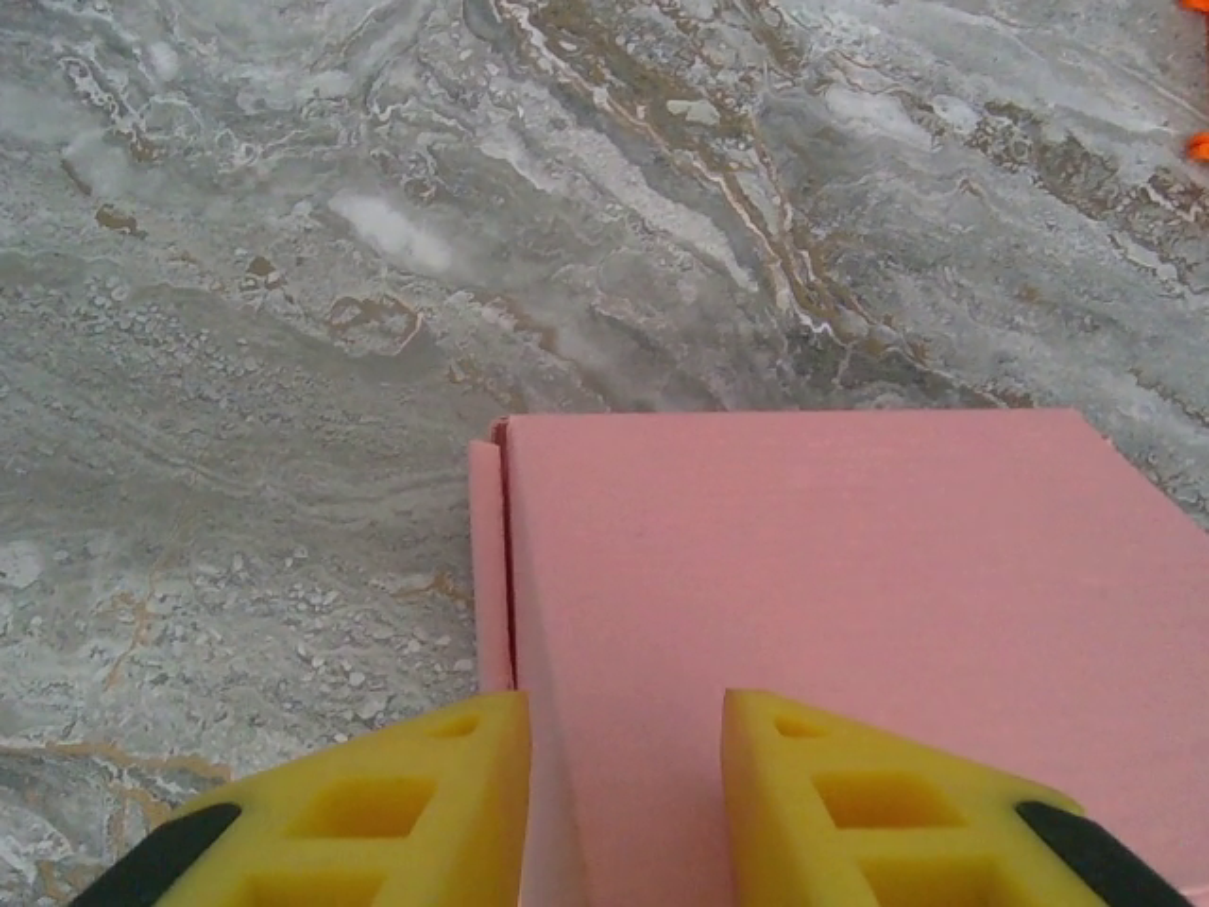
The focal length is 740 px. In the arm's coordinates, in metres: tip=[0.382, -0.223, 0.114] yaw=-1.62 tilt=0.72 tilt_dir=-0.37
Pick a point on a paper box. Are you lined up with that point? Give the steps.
Paper box: pixel (832, 607)
Where the gripper would land if lowered straight down: (607, 725)
Gap right in the picture ≈ 0.041 m
Gap up in the picture ≈ 0.016 m
Picture right, in the arm's axes = (cos(yaw), sin(yaw)) = (cos(-1.62), sin(-1.62)) = (-0.049, -0.999)
Picture up, in the arm's axes = (-sin(yaw), cos(yaw)) = (0.999, -0.049)
Move = gap right · picture right + gap up · picture up = 0.041 · (-0.049, -0.999) + 0.016 · (0.999, -0.049) = (0.014, -0.042) m
Target = tip + move = (0.382, -0.223) + (0.014, -0.042) = (0.396, -0.265) m
Length of the move = √(0.014² + (-0.042)²) = 0.044 m
Lined up (within 0.02 m)? 0.044 ≥ 0.02, so no
